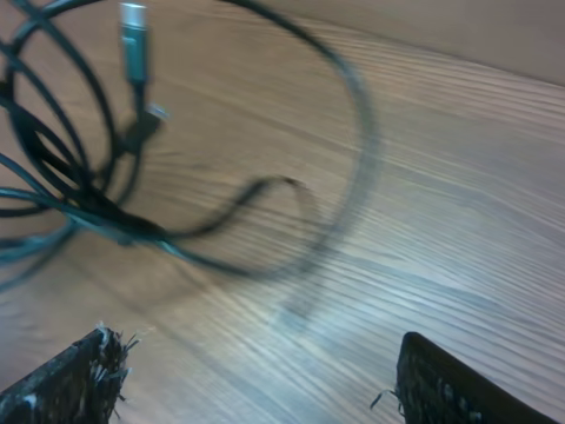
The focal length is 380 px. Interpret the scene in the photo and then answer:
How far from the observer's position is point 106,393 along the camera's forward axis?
82 millimetres

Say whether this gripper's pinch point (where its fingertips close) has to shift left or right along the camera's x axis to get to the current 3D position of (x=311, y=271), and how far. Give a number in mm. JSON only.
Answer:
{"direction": "right", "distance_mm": 36}

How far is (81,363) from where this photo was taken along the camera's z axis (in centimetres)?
7.1

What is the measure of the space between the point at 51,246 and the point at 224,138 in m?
0.277

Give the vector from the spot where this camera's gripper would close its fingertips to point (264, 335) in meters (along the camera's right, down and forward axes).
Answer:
(-0.015, 0.098, 0.317)

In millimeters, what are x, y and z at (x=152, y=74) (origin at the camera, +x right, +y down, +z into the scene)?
(-195, -206, 562)

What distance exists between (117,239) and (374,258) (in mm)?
307

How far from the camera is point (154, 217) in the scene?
1.586 ft

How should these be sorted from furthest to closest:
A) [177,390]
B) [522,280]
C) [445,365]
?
[177,390]
[522,280]
[445,365]

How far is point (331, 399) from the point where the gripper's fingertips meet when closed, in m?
0.327

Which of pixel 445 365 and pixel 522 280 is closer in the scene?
pixel 445 365

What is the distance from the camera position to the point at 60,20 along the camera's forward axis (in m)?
0.645

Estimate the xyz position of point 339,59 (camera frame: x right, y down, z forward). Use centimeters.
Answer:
(7.5, -20.1, 50.4)

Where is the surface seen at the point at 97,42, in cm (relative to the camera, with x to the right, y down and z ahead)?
(-30.5, -27.8, 60.8)

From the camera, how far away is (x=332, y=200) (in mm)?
444

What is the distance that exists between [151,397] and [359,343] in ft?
0.770

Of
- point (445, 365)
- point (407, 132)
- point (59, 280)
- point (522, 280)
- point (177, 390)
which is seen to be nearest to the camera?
point (445, 365)

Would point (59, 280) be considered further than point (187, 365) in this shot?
Yes

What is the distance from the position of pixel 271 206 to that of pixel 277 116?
4.90 inches

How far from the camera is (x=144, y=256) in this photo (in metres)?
0.469

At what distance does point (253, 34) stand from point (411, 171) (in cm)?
30.1

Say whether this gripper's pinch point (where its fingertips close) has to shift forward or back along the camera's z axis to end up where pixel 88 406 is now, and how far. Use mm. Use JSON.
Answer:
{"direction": "back", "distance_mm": 19}

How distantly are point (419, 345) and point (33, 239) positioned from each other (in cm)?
56.5

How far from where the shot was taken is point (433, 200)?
42.2cm

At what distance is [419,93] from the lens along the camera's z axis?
0.465 metres

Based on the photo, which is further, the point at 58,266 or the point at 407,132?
the point at 58,266

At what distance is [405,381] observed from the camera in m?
0.094
